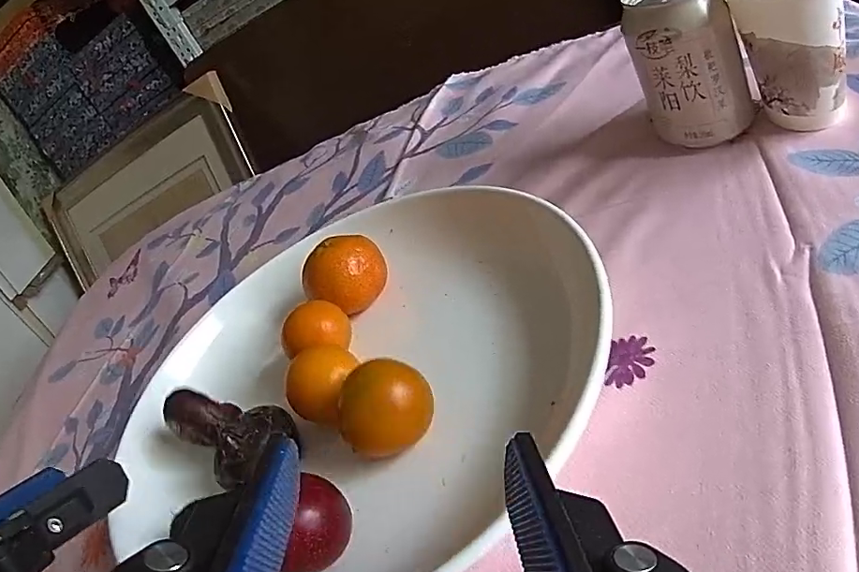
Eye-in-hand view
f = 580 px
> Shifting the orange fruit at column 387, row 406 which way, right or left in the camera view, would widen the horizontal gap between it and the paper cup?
left
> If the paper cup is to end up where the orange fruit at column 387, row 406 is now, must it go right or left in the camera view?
left
